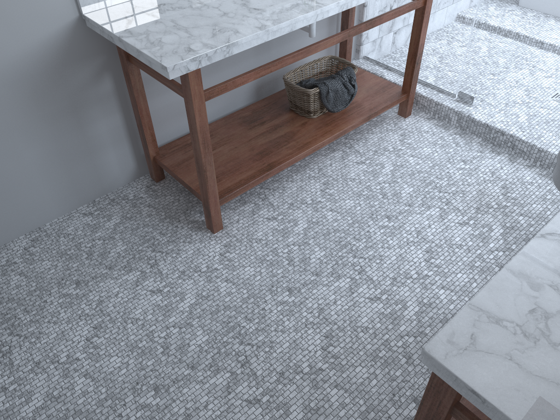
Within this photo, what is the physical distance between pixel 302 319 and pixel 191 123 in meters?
0.87

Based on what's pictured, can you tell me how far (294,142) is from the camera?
2.48 metres

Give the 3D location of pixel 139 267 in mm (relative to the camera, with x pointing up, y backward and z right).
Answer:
(-250, -2102, -610)

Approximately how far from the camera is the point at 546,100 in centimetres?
407

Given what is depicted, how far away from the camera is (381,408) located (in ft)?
5.34

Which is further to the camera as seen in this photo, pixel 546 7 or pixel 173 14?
pixel 546 7

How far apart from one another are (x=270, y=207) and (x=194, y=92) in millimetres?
786

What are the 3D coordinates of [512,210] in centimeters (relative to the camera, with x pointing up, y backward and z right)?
(0, -231, 111)

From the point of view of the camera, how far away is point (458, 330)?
97 centimetres

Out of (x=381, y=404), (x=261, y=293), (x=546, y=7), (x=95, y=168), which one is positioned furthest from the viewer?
(x=546, y=7)

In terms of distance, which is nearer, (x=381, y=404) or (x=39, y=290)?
(x=381, y=404)

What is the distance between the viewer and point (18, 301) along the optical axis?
198cm

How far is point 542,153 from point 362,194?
97 centimetres

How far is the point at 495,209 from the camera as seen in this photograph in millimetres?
2323

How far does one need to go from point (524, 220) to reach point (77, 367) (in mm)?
2011

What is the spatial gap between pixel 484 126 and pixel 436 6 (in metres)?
2.98

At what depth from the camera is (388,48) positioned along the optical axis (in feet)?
17.8

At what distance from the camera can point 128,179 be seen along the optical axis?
2.51 meters

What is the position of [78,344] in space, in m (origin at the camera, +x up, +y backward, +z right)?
(-0.51, -1.83, -0.76)

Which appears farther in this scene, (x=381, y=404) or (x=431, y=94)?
(x=431, y=94)

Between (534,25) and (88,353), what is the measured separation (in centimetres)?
485

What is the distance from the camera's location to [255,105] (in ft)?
9.01

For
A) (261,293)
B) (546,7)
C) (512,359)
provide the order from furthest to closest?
(546,7), (261,293), (512,359)
